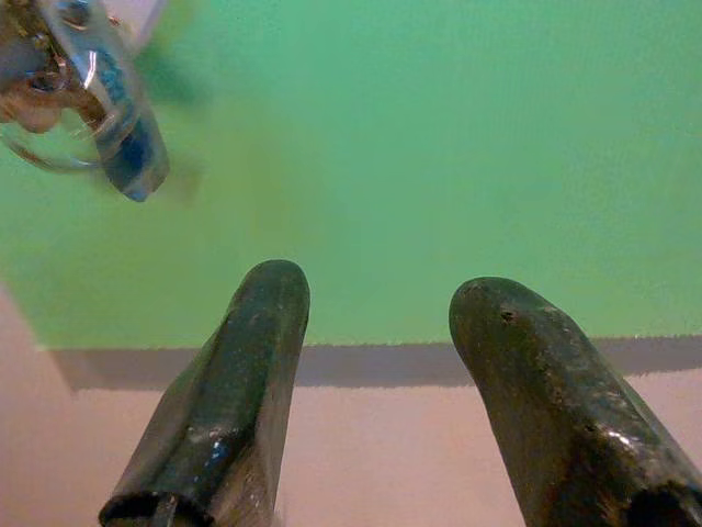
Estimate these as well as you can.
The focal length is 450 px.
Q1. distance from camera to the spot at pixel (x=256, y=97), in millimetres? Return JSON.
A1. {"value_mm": 224}

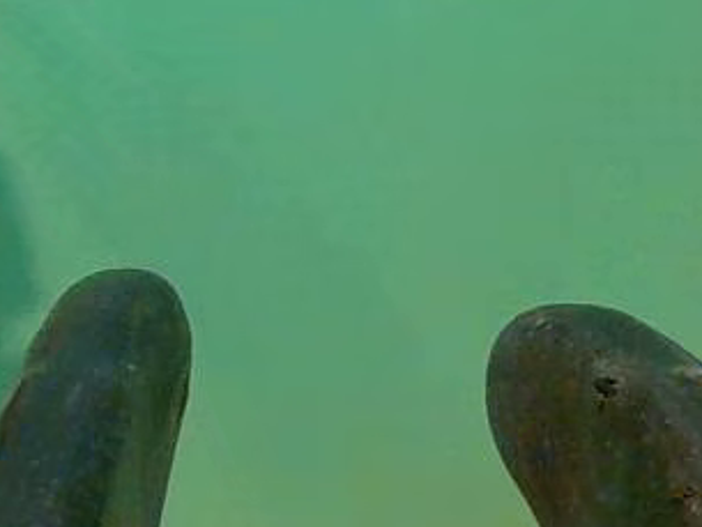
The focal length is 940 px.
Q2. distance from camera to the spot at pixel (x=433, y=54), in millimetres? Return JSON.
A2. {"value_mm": 238}

